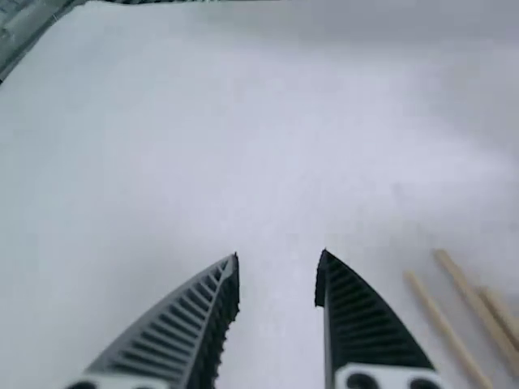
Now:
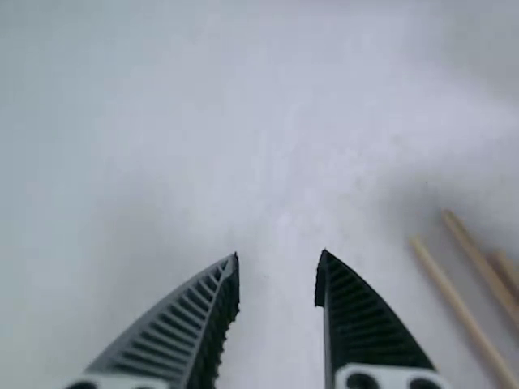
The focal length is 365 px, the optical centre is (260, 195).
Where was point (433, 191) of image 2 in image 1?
[428, 232]
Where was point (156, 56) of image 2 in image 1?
[178, 108]
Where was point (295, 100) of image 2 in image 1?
[303, 149]
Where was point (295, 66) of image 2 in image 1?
[302, 118]
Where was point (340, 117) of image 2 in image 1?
[344, 165]
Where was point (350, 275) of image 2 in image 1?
on the gripper
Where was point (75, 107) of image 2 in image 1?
[104, 153]
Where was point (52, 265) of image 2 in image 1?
[83, 298]
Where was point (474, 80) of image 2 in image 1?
[463, 132]
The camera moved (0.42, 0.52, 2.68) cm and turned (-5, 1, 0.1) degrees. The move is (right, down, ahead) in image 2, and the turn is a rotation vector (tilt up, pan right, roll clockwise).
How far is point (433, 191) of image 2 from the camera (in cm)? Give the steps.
Same point in image 1: (428, 232)
Lens distortion: small
Without the rotation = (428, 232) rotated by (5, -1, -0.1) degrees = (420, 200)
Shift in x = 420 - 433 = -13 px
Pixels from centre = 420 - 260 = 160 px
Depth = (focal length * move right - pixels from centre * move ahead) / shift = (365 * 0.42 - 160 * 2.68) / (-13) = (153.3 - 428.8) / (-13) = -275.5 / (-13) = 21.2 cm
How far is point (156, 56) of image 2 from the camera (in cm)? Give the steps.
Same point in image 1: (178, 108)
Lens distortion: small
Without the rotation = (178, 108) rotated by (5, -1, -0.1) degrees = (169, 73)
Shift in y = 73 - 56 = 17 px
Pixels from centre = 73 - 195 = -122 px
Depth = (focal length * move down - pixels from centre * move ahead) / shift = (365 * 0.52 - (-122) * 2.68) / 17 = (189.8 - (-326.96)) / 17 = 516.76 / 17 = 30.4 cm
